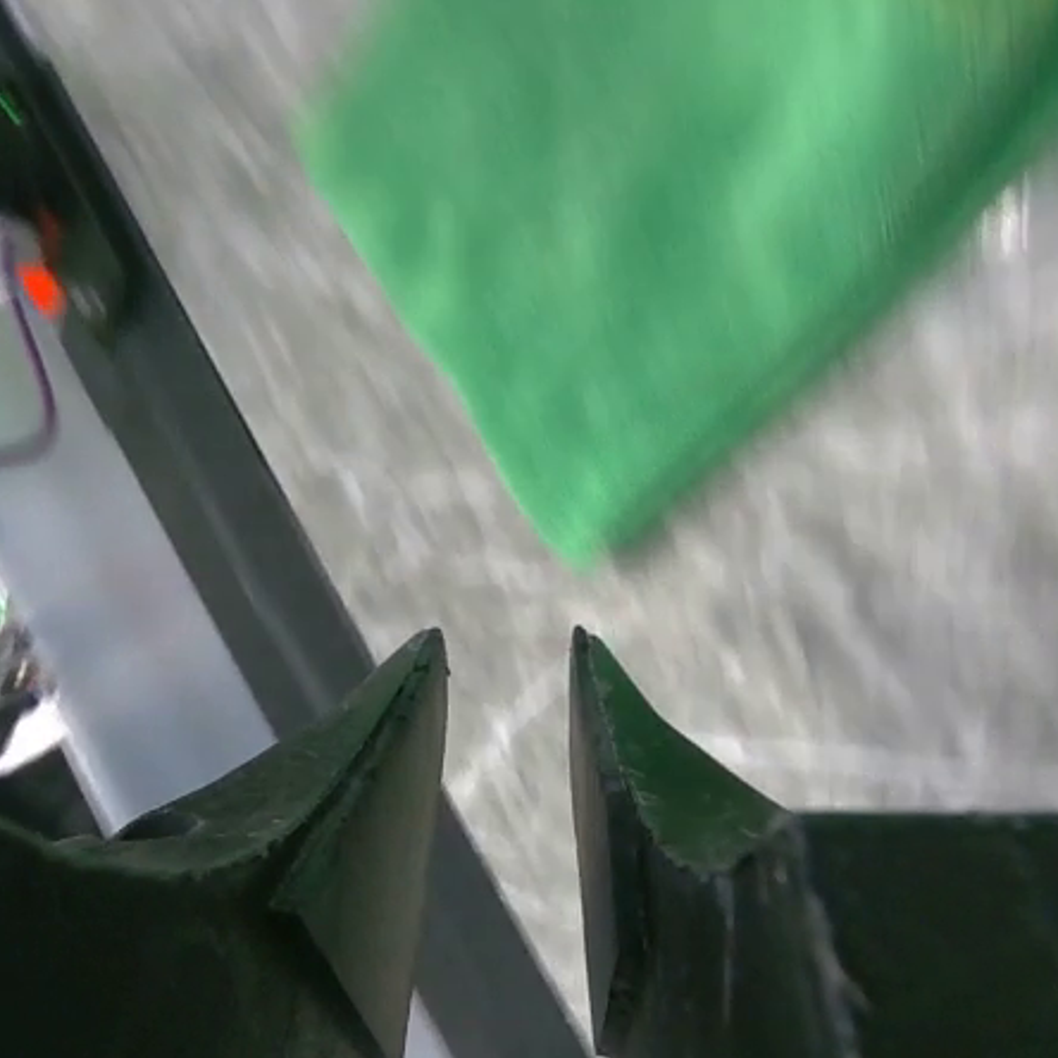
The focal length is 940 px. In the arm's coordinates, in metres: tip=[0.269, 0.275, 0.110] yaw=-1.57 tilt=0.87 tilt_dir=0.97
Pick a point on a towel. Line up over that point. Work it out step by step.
Towel: pixel (711, 210)
Where the gripper would land: (816, 495)
Error right in the picture ~ -0.030 m
Error up in the picture ~ 0.059 m
Picture right, in the arm's axes = (cos(yaw), sin(yaw)) = (cos(-1.57), sin(-1.57)) = (0.001, -1.000)
Picture up, in the arm's axes = (-sin(yaw), cos(yaw)) = (1.000, 0.001)
Move = error right * picture right + error up * picture up = -0.030 * (0.001, -1.000) + 0.059 * (1.000, 0.001) = (0.059, 0.030) m
Target = tip + move = (0.269, 0.275) + (0.059, 0.030) = (0.328, 0.305) m
Length of the move = sqrt(0.059**2 + 0.030**2) = 0.066 m
Lined up before the move (within 0.02 m)? 0.066 >= 0.02, so no
